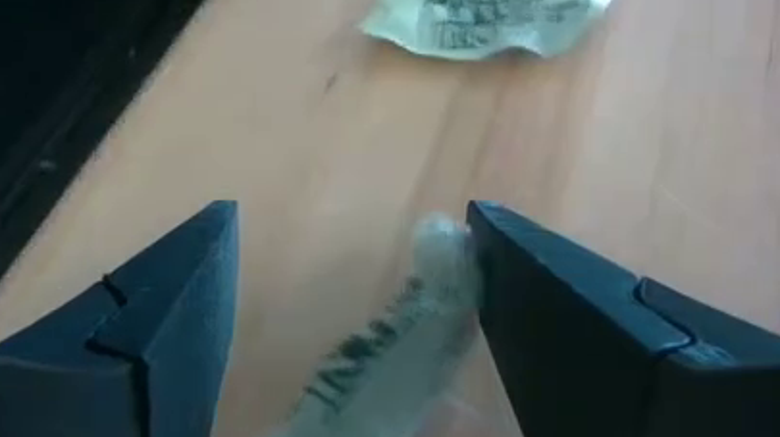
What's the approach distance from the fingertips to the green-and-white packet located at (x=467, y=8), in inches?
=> Ignoring sideways offset, the green-and-white packet located at (x=467, y=8) is ahead of the fingertips along the gripper's pointing direction by 1.9 in.
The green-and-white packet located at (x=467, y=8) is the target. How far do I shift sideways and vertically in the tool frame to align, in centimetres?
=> The sideways and vertical offset from the gripper's axis to the green-and-white packet located at (x=467, y=8) is 2.6 cm to the right and 3.1 cm up.
